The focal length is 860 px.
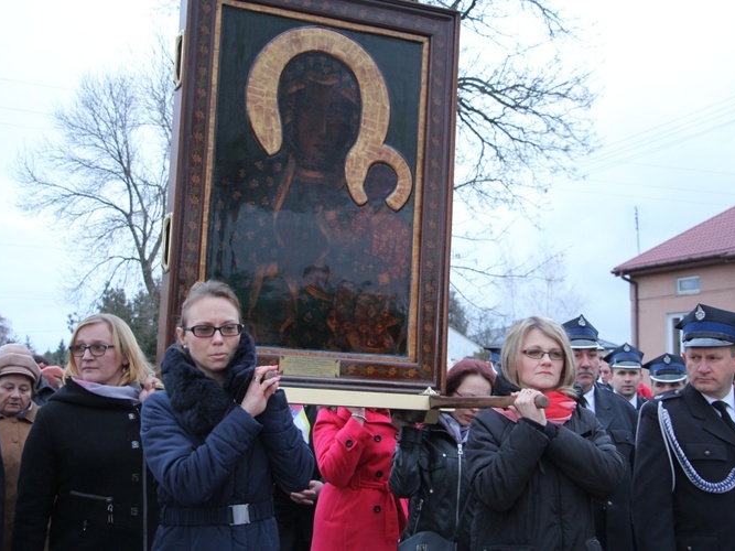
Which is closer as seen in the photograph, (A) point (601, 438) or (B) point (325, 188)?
(A) point (601, 438)

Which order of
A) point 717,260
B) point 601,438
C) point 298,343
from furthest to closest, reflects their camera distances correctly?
point 717,260 > point 298,343 > point 601,438

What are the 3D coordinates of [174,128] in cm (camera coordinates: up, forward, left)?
(67, 398, 88)

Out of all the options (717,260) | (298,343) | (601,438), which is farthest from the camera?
(717,260)

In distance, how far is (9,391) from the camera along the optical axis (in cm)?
486

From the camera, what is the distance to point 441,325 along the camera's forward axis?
4.31 m

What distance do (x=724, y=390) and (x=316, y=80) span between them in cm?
244

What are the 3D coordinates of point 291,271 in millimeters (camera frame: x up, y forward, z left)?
(18, 4110, 361)

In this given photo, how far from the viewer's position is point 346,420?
4542mm

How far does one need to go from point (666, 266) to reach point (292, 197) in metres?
24.8

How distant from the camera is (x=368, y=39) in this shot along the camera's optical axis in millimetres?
4313

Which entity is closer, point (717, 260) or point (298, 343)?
point (298, 343)

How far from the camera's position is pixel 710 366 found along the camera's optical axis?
400 cm

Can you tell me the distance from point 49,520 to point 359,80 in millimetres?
2493

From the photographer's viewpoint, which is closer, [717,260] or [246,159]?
[246,159]

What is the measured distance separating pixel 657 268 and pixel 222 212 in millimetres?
25325

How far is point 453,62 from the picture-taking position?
4.43 metres

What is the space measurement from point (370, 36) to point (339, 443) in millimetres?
2030

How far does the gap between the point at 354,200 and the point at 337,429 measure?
1.22 meters

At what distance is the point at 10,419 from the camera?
15.9 feet

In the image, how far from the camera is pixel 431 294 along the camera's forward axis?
4276 millimetres

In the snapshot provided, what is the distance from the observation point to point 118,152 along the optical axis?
2343 centimetres

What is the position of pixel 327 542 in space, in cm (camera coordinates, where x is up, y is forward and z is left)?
(-136, 440, 20)
